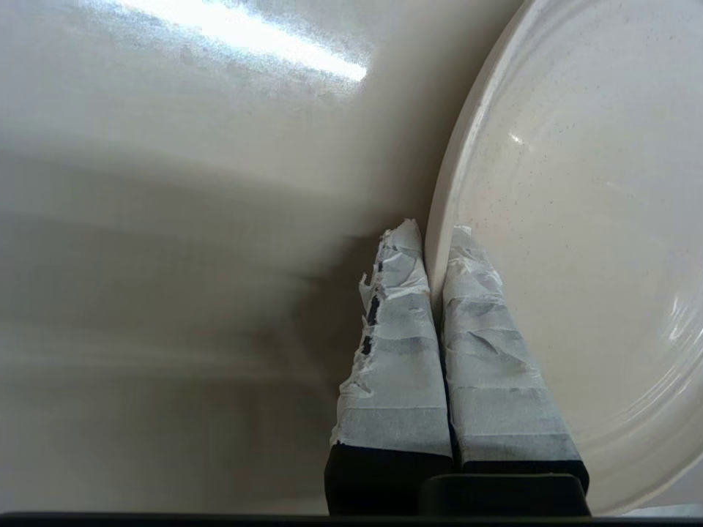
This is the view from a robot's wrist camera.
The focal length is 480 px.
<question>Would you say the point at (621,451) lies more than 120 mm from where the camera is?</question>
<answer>Yes</answer>
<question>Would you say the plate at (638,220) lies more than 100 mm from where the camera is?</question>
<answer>Yes</answer>
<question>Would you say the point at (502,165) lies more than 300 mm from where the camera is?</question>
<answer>No</answer>
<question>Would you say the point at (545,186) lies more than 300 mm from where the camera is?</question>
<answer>No</answer>
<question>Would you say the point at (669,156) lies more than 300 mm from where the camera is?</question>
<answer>No</answer>
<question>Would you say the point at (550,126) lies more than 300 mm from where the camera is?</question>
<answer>No</answer>
